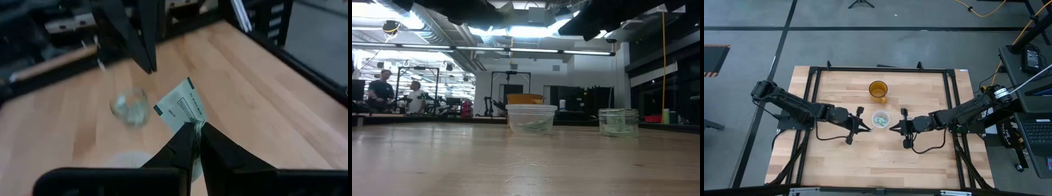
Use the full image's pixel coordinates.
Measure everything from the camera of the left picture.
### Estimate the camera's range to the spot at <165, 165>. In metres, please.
0.061 metres.

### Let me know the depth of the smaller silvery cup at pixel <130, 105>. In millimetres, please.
About 358 millimetres.

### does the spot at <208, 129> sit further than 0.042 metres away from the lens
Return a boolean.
true

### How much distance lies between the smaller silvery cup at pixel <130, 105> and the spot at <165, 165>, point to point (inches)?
That's roughly 12.1 inches.

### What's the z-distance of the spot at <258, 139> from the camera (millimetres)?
I'd say 289 millimetres.

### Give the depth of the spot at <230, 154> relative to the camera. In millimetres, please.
It's 66 millimetres away.

